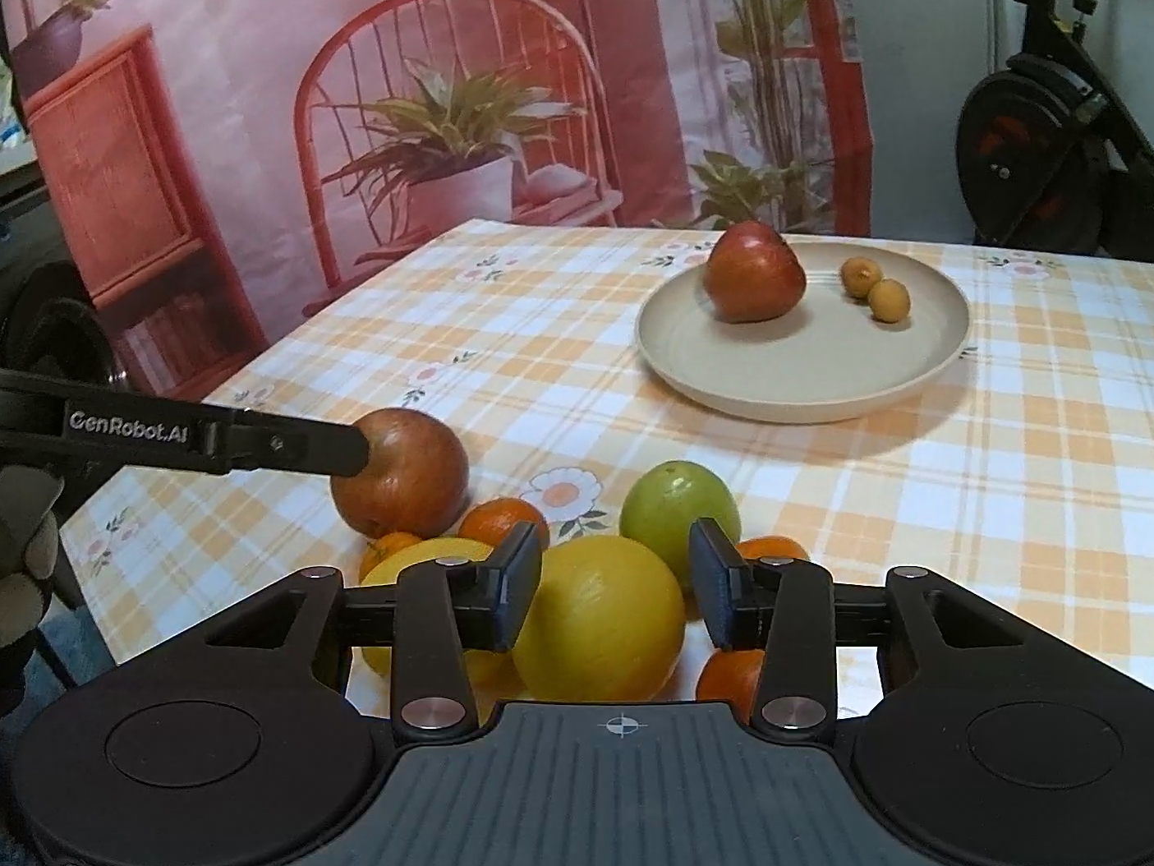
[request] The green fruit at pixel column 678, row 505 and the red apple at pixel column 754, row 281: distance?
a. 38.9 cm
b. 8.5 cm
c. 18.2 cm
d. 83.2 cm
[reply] c.
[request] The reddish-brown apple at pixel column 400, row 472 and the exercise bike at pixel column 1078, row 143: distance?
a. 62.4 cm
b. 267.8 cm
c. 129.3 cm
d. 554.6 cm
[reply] c.
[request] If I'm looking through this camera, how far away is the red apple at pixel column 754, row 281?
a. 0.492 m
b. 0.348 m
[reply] b.
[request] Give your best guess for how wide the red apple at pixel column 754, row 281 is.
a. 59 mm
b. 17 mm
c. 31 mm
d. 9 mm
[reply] a.
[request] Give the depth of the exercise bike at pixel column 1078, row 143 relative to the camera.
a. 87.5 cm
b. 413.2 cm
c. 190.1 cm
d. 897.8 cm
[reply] a.
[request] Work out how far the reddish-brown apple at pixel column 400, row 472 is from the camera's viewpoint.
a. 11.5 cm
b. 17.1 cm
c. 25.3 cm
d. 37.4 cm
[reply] c.
